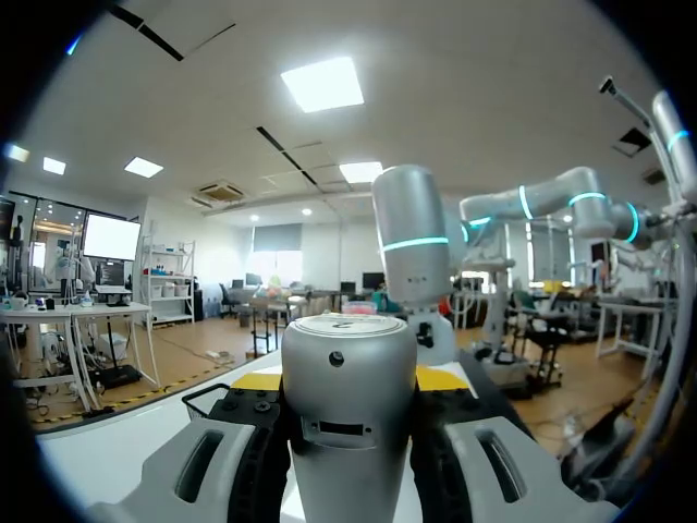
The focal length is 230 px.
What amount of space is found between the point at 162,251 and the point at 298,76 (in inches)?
161.14

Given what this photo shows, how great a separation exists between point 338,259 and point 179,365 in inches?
156.41

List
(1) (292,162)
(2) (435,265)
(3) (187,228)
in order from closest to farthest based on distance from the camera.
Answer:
(2) (435,265), (1) (292,162), (3) (187,228)

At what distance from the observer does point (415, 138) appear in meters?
2.310

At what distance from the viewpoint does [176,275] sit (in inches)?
143.66

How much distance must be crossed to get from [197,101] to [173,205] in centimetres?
340.4

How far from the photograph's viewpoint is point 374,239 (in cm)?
521.2

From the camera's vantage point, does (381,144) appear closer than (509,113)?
No

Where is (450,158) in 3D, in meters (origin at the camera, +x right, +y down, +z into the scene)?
(1.287, -1.483, 2.638)

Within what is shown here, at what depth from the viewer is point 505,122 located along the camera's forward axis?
1.658 m

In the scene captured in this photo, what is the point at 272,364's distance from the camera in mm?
597

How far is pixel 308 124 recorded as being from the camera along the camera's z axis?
2.079 m

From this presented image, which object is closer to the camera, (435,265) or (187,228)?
(435,265)

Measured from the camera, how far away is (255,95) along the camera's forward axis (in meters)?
1.505

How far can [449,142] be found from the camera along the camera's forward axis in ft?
7.458

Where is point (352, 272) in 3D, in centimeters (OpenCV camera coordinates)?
(-3.6, 7.8, 522.1)

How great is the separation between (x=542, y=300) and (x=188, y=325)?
22.995 ft
